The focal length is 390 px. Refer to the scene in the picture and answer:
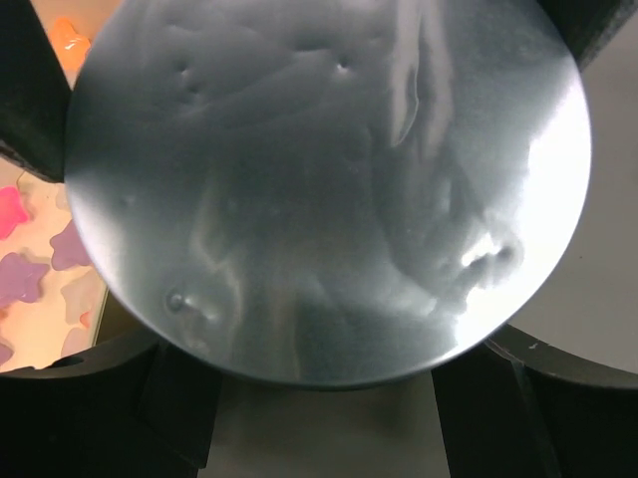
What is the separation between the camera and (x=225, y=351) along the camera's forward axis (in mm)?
58

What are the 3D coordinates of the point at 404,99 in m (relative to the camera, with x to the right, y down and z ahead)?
(0.013, -0.023, 0.064)

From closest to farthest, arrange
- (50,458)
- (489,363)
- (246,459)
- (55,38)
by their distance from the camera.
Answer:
(50,458) < (489,363) < (246,459) < (55,38)

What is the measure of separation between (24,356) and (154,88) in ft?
0.400

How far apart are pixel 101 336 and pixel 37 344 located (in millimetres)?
21

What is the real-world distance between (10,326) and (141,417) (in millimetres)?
97

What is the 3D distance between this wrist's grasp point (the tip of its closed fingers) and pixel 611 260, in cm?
11.3

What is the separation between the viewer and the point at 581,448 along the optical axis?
5.7cm

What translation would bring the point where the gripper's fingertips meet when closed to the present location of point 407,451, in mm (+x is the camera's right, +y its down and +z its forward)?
(28, 55, -14)

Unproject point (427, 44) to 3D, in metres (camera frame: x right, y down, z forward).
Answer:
(0.017, -0.033, 0.066)

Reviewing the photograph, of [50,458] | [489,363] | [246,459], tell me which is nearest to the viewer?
[50,458]

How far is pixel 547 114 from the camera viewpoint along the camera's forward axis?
62 millimetres

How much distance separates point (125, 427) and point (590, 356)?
0.153 m

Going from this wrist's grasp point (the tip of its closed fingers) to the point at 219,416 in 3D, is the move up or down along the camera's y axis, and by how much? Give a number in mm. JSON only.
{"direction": "down", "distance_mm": 44}

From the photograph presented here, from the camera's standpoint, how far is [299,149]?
62 millimetres

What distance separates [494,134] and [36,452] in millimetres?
82

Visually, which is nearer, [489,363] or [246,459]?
[489,363]

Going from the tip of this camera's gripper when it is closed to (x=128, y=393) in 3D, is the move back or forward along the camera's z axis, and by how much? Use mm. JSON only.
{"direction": "back", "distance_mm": 80}

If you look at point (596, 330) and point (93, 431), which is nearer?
point (93, 431)

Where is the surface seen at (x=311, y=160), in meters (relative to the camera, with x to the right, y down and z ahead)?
(-0.002, -0.013, 0.062)

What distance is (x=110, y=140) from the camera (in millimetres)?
63

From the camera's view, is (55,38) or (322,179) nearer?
(322,179)

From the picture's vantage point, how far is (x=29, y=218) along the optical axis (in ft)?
0.480

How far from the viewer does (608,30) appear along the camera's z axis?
61 mm

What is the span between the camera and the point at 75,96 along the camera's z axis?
6.5cm

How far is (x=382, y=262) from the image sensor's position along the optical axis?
0.059 m

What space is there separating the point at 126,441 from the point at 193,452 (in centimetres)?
3.8
